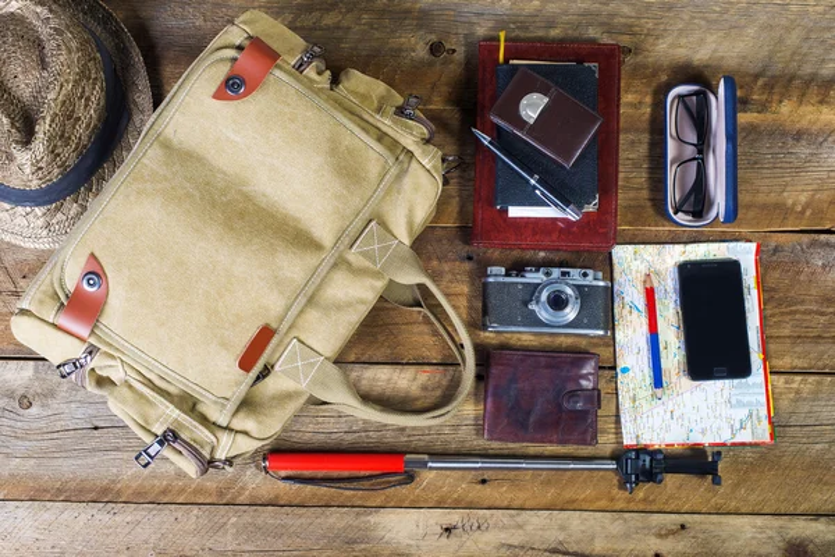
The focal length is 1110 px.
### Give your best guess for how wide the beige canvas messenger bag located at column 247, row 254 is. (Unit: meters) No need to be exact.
roughly 0.4 m

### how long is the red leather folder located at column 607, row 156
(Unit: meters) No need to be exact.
Somewhere around 0.2 m.

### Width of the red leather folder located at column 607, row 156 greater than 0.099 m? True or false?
true

